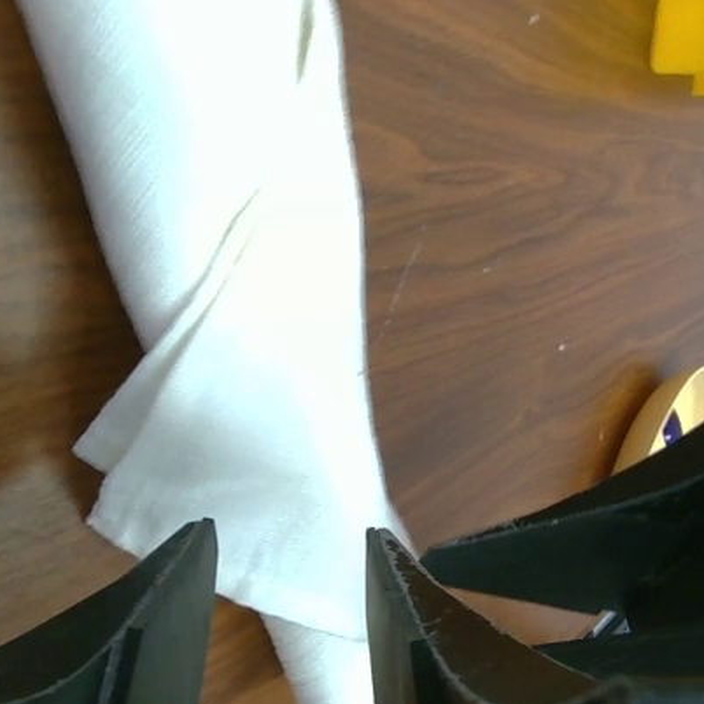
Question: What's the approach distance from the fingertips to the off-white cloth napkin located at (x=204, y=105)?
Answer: 5.3 cm forward.

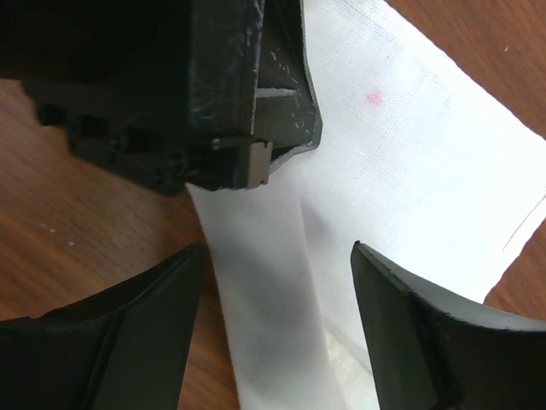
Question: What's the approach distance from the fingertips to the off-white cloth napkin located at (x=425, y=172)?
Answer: 4.8 cm forward.

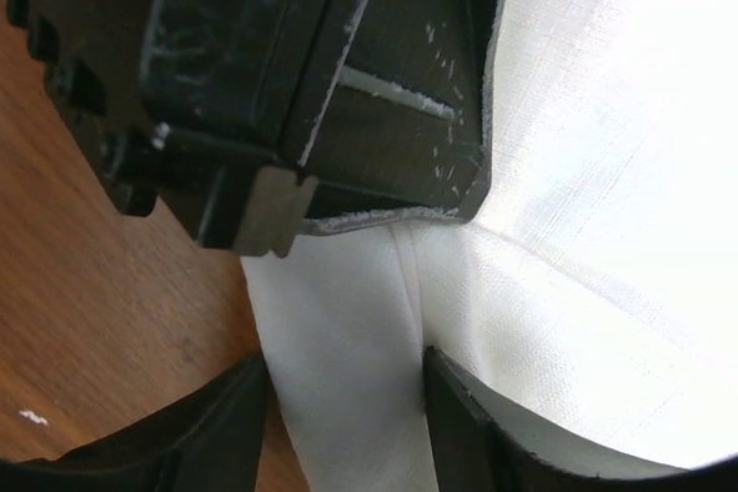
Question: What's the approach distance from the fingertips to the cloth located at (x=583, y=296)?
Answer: 1.5 cm forward.

